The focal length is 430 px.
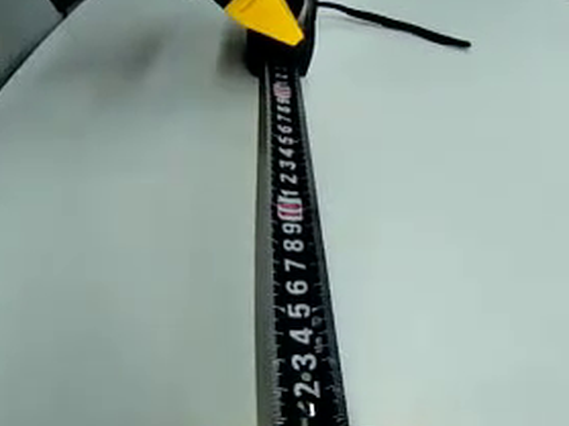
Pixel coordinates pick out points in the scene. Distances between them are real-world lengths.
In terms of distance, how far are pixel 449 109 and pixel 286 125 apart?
120 mm

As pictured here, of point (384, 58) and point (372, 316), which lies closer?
point (372, 316)

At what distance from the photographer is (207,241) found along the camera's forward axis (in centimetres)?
18.8

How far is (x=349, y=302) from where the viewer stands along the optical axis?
0.17 m

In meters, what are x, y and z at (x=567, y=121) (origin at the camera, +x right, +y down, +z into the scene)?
(0.214, -0.073, 0.274)

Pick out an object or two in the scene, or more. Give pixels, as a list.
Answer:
- case (296, 1)

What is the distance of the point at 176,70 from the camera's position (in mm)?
291

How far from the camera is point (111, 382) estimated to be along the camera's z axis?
142 mm

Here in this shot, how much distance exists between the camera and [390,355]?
15.2 centimetres

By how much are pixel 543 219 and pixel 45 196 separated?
0.27 metres

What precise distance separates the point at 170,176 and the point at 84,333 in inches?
3.63

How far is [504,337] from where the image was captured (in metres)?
0.16

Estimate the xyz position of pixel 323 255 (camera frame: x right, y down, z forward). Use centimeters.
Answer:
(1.5, 1.7, 17.0)

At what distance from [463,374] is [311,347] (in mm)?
62

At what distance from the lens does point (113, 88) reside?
0.28 metres

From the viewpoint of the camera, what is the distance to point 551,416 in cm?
13.1

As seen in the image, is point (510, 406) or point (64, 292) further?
point (64, 292)
